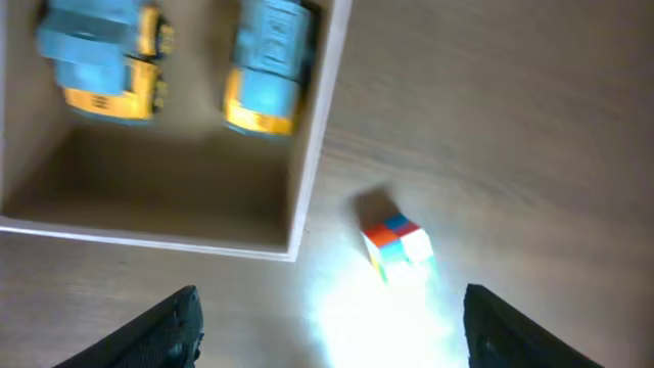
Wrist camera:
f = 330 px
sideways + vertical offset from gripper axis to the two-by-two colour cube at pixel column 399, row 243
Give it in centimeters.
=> Right: 7.0 centimetres, down: 11.4 centimetres.
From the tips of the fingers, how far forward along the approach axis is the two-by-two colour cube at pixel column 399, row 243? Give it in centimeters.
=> 19.4 centimetres.
